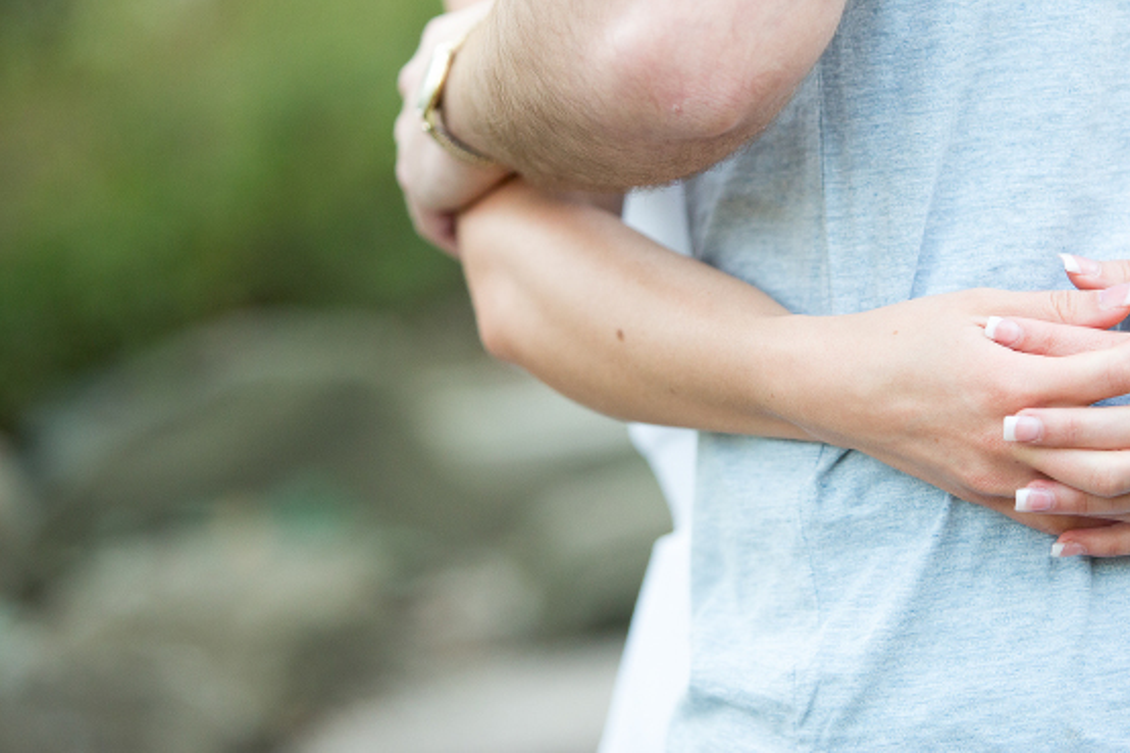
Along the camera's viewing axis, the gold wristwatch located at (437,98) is 0.708 m out.
